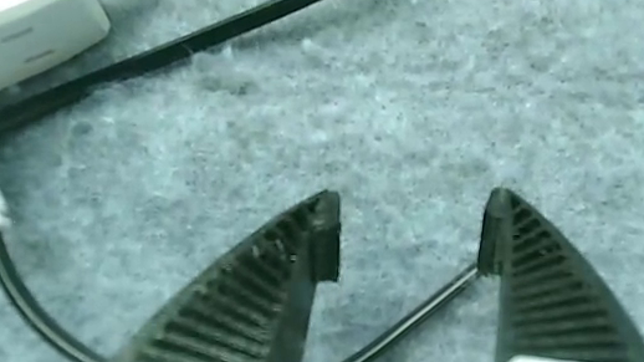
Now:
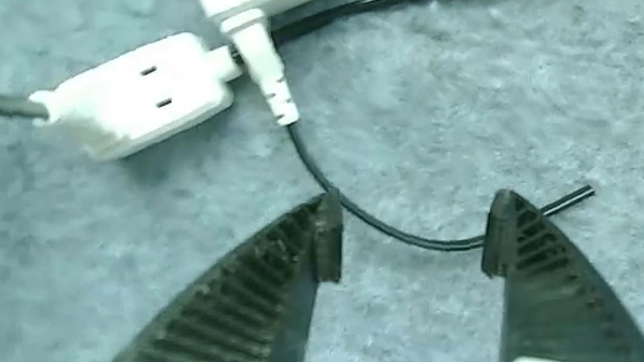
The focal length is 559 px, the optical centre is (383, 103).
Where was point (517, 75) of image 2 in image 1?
[352, 121]
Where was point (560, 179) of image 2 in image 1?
[437, 261]
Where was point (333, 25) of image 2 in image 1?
[92, 96]
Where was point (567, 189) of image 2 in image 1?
[450, 274]
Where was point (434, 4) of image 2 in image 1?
[230, 48]
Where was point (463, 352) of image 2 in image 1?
out of view
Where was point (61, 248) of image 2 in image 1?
out of view
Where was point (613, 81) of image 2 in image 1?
[484, 109]
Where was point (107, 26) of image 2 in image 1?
out of view
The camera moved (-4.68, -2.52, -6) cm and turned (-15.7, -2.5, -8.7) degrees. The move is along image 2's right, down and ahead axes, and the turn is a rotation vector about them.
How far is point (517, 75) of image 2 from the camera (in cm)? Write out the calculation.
Same point in image 1: (352, 121)
Lens distortion: small
Corrected for the turn = (352, 121) rotated by (15.7, 2.5, 8.7) degrees = (385, -37)
Shift in x = 385 - 517 = -132 px
Pixels from centre = 385 - 383 = 2 px
Depth = (focal length * move right - pixels from centre * move ahead) / shift = (559 * (-4.68) - 2 * (-6)) / (-132) = (-2616.12 - (-12)) / (-132) = -2604.12 / (-132) = 19.7 cm
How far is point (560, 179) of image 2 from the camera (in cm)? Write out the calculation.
Same point in image 1: (437, 261)
Lens distortion: small
Corrected for the turn = (437, 261) rotated by (15.7, 2.5, 8.7) degrees = (447, 113)
Shift in x = 447 - 560 = -113 px
Pixels from centre = 447 - 383 = 64 px
Depth = (focal length * move right - pixels from centre * move ahead) / shift = (559 * (-4.68) - 64 * (-6)) / (-113) = (-2616.12 - (-384)) / (-113) = -2232.12 / (-113) = 19.8 cm
